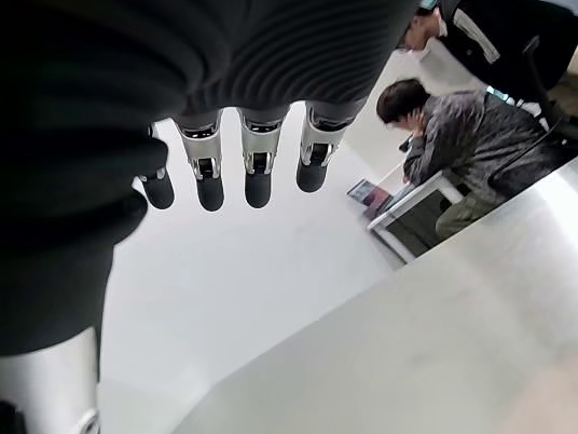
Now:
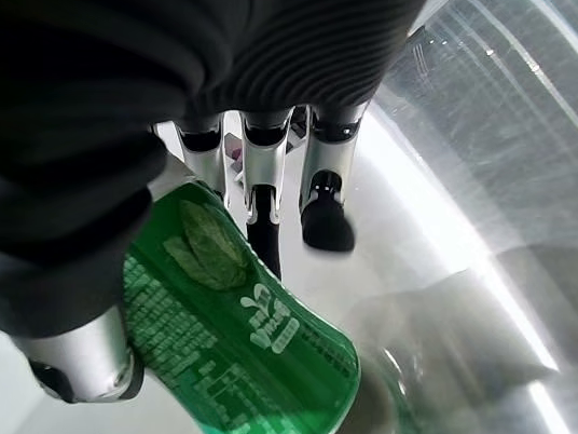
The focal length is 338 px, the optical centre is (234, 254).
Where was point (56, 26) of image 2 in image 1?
on the gripper
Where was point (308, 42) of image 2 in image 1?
on the gripper
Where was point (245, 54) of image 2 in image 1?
on the gripper
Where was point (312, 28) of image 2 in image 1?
on the gripper
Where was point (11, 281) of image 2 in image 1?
on the gripper
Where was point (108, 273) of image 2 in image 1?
on the gripper
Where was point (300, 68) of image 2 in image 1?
on the gripper
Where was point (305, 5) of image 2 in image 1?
on the gripper
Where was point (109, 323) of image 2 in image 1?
on the gripper
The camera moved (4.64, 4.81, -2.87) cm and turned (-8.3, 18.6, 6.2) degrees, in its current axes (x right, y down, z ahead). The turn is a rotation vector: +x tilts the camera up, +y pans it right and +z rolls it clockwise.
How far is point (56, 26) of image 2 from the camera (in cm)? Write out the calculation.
Same point in image 1: it moves with the camera, so can't triangulate
Depth by eye ≈ 4.2 cm
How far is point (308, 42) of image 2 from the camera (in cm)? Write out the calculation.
Same point in image 1: it moves with the camera, so can't triangulate
Depth by eye ≈ 7.1 cm
